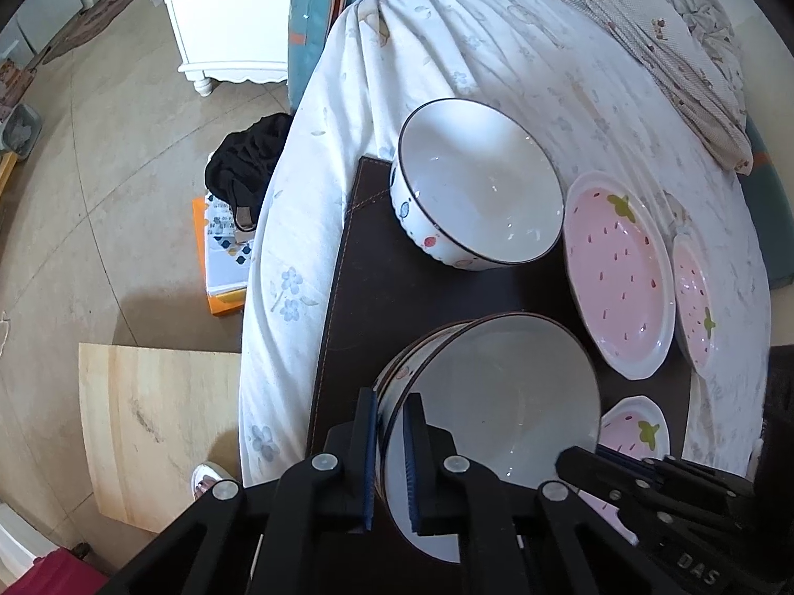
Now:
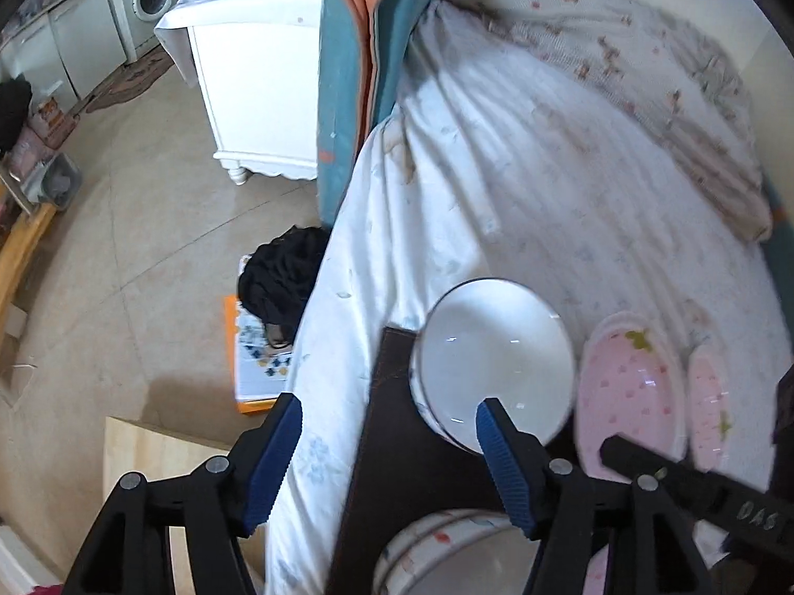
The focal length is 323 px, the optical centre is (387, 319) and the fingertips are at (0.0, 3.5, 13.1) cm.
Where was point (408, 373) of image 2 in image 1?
[387, 198]
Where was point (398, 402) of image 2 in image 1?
[377, 225]
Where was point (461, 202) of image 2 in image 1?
[435, 60]
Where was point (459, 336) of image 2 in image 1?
[440, 157]
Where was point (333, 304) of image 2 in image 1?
[307, 142]
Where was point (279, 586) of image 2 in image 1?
[254, 463]
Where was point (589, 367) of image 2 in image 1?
[572, 216]
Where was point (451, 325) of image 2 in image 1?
[430, 146]
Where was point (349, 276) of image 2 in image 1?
[324, 114]
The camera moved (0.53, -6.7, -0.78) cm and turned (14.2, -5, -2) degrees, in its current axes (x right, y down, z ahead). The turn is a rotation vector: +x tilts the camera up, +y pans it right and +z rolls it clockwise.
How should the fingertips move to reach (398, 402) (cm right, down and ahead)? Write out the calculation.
In image 1: (377, 225)
Lens distortion: small
Without the rotation = (377, 225) rotated by (-14.2, 5, 2) degrees = (407, 308)
Disparity in y = 308 - 402 = -94 px
Pixels from centre = 308 - 319 = -11 px
Depth = (focal length * move down - pixels from centre * move ahead) / disparity = (323 * (-6.7) - (-11) * (-0.78)) / (-94) = (-2164.1 - 8.58) / (-94) = -2172.68 / (-94) = 23.1 cm
Right of the camera ~ 0.7 cm
Down from the camera ~ 6.1 cm
From the fingertips = (right, down, depth) - fingertips = (0.7, 6.1, 23.1) - (0.0, 3.5, 13.1) = (0.7, 2.6, 10.0) cm
If I closed now, would that point be between the fingertips? no
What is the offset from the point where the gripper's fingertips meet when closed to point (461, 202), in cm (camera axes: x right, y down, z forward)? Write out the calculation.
In image 1: (435, 60)
Lens distortion: too large to triangulate
Depth ~ 28.1 cm
Right of the camera ~ 6.8 cm
Down from the camera ~ -11.0 cm
From the fingertips = (right, down, depth) - fingertips = (6.8, -11.0, 28.1) - (0.0, 3.5, 13.1) = (6.8, -14.5, 15.0) cm
If I closed now, would that point be between the fingertips? no
